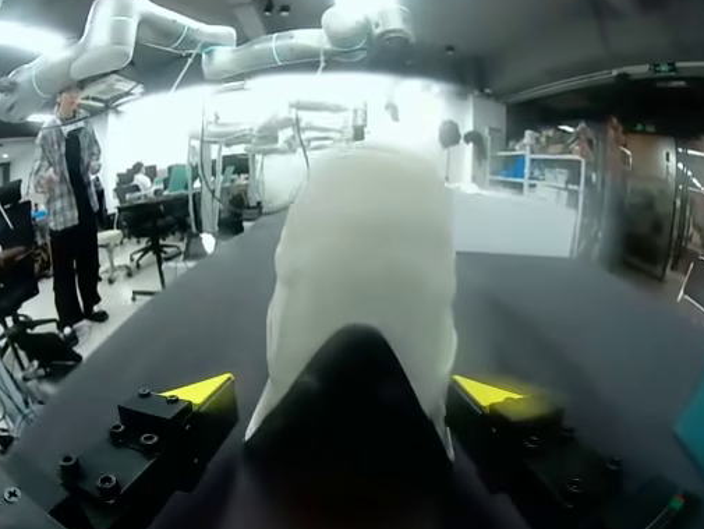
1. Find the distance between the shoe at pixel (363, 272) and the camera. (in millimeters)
76 millimeters
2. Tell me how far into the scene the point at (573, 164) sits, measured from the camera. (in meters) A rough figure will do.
2.58 meters
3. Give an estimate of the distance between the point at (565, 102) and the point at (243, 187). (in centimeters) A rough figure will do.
502 centimeters
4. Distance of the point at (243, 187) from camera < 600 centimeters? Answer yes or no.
yes
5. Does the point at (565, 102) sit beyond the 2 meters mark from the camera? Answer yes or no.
yes
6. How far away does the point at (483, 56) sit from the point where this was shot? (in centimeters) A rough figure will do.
343 centimeters
